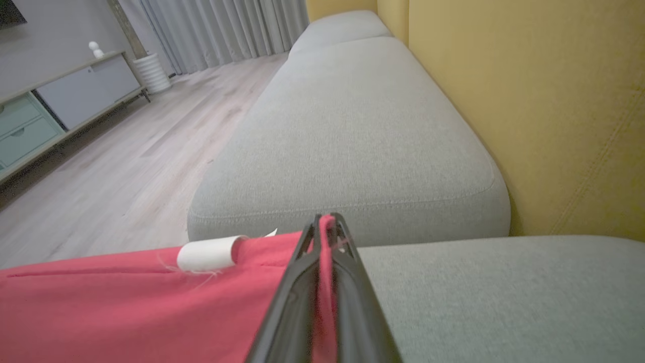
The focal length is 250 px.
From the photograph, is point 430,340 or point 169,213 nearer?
point 430,340

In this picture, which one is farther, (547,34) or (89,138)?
(89,138)

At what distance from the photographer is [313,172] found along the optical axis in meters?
0.414

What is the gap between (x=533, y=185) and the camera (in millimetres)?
348

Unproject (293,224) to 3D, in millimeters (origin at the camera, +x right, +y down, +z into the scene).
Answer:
(-47, 36, 392)

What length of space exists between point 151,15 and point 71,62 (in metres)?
1.309

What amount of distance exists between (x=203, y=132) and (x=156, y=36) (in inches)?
97.54

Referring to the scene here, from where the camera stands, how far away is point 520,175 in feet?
1.210

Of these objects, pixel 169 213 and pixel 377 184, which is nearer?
pixel 377 184

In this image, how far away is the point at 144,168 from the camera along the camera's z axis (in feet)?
4.522

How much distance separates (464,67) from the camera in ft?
1.751

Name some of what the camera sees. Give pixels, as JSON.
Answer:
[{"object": "small rolled white tag", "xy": [207, 253]}]

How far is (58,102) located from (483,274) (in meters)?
2.583

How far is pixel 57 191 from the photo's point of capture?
139.5cm

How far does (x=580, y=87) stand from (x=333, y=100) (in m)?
0.434

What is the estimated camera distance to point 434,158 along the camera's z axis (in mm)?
390

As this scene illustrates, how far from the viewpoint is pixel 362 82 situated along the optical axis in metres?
0.654

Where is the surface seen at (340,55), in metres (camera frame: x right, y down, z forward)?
(0.065, -0.534, 0.903)
